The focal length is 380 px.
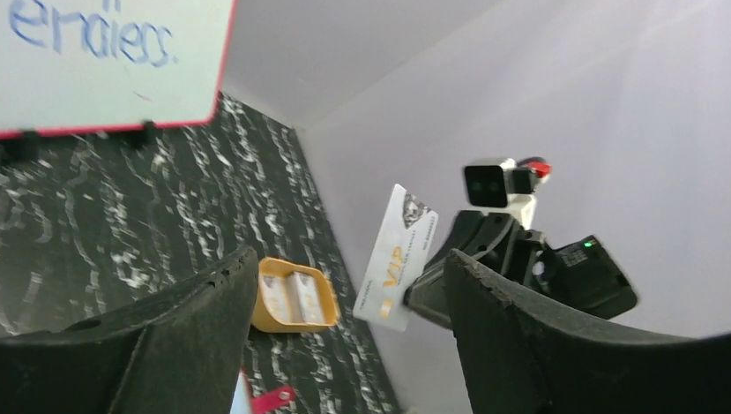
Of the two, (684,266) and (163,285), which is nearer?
(163,285)

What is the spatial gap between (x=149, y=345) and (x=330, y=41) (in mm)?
780

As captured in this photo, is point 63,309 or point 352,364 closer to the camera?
point 63,309

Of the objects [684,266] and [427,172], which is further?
[427,172]

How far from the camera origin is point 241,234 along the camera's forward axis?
0.59 m

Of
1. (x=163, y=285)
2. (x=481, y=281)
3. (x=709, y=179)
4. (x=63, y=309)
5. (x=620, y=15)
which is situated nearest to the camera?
(x=481, y=281)

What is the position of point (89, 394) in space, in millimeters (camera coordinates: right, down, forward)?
(-41, 28, 55)

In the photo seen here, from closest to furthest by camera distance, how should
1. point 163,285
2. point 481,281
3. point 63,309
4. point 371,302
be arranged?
point 481,281, point 371,302, point 63,309, point 163,285

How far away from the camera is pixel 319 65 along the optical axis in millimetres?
815

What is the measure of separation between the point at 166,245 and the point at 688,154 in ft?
2.79

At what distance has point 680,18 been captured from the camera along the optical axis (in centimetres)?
70.0

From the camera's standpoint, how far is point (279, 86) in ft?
2.71

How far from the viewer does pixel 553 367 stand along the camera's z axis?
6.8 cm

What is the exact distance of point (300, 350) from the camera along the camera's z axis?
0.59 meters

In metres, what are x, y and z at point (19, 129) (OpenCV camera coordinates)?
(-0.318, -0.071, 0.339)

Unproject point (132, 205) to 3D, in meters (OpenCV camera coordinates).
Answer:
(-0.275, -0.002, 0.440)

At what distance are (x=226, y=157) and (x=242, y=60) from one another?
0.21 metres

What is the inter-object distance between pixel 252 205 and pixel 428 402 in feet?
1.82

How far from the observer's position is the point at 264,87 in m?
0.81

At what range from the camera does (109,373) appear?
0.06 metres

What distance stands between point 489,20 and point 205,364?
92.4cm

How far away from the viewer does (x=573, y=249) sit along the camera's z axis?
342mm

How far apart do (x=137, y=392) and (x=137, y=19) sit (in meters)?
0.47
